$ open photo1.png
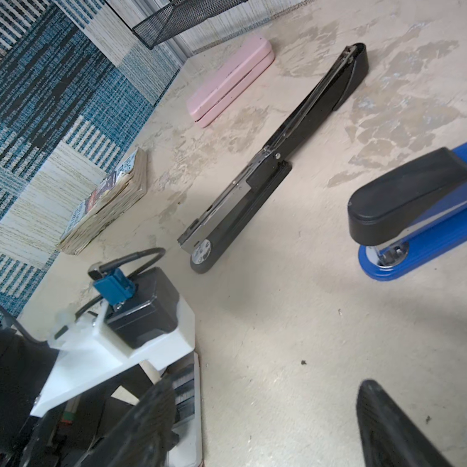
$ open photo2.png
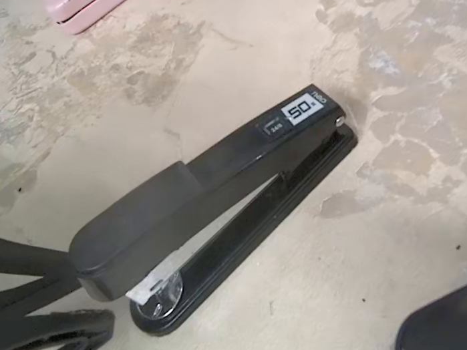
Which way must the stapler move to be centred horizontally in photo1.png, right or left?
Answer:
left
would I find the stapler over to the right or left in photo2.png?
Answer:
left
